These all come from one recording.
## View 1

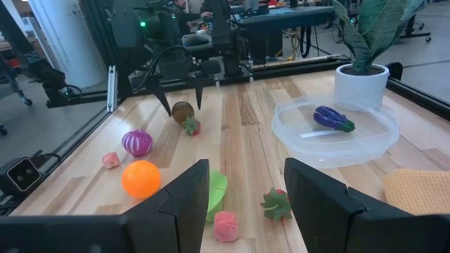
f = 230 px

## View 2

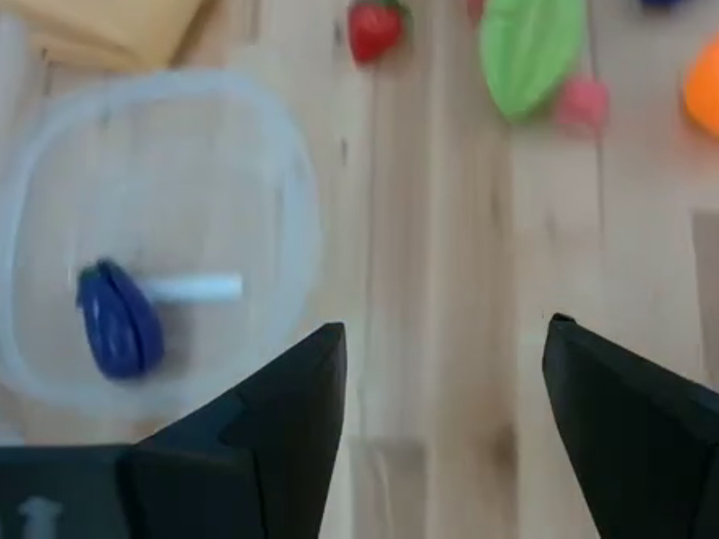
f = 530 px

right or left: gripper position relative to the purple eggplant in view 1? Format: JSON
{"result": "left"}
